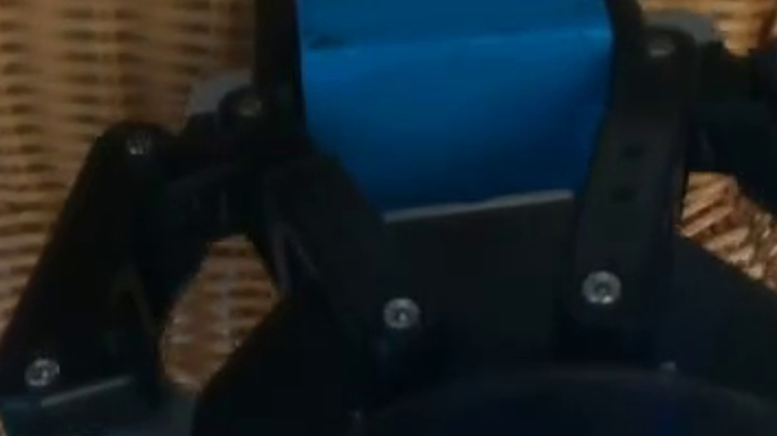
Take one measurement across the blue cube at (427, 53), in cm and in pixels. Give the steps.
Real span: about 4.2 cm
Edge pixels: (301, 67), (612, 35)
Span in pixels = sqrt((612 - 301)^2 + (67 - 35)^2) = 313 px
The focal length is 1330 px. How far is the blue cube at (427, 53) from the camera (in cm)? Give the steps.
Distance from the camera = focal length * real span / span in pixels = 1330 * 4.2 / 313 = 17.8 cm
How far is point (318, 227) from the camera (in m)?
0.148
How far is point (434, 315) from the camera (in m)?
0.134
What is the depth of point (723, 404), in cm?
12.0
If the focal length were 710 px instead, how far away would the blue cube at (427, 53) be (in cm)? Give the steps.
Distance from the camera = focal length * real span / span in pixels = 710 * 4.2 / 313 = 9.5 cm
